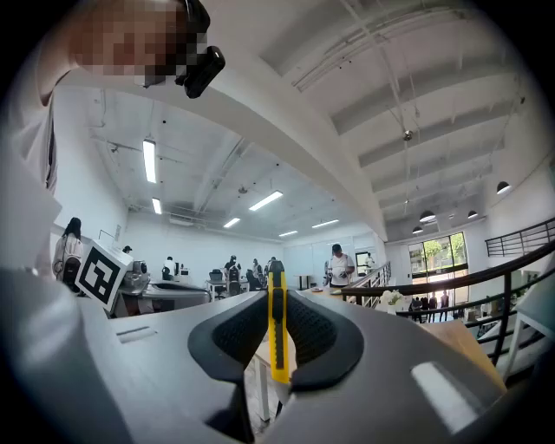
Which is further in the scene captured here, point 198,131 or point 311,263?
point 311,263

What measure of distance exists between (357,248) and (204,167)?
6457mm

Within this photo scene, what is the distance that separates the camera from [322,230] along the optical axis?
20.896 feet

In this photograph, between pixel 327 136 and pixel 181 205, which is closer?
pixel 327 136

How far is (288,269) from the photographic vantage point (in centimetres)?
707.8

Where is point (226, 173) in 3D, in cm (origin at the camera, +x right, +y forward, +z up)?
(-122.5, 295.9, 126.0)

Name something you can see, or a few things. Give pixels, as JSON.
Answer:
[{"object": "yellow utility knife", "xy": [278, 323]}]

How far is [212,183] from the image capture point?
324.5 centimetres

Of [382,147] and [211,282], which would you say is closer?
[382,147]

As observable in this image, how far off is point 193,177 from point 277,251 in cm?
577.5

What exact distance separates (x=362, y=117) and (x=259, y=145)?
221.4 cm

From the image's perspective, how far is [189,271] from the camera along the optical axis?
4.101 meters

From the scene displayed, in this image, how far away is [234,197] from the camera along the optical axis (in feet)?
14.807

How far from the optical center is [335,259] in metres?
2.625

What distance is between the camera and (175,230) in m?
4.678

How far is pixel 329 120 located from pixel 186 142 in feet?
9.194

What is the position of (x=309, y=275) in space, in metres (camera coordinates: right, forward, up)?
(1.613, 6.257, -2.551)

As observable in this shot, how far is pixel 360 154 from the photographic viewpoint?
2.809 m
